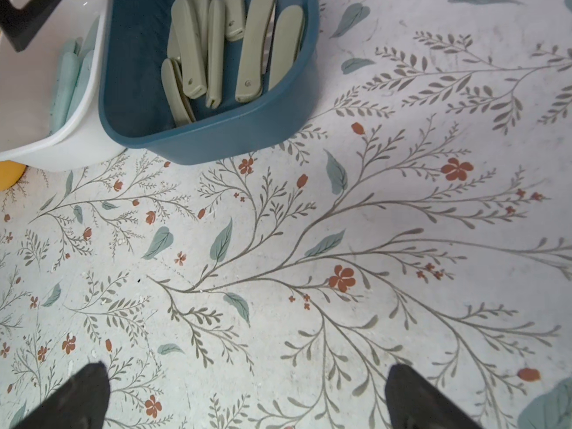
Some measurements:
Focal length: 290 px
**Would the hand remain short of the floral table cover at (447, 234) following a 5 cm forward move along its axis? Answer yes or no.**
yes

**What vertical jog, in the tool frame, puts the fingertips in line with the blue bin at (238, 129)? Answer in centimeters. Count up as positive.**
5.1

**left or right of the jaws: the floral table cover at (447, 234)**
right

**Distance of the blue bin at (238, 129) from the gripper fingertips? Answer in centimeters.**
13.6

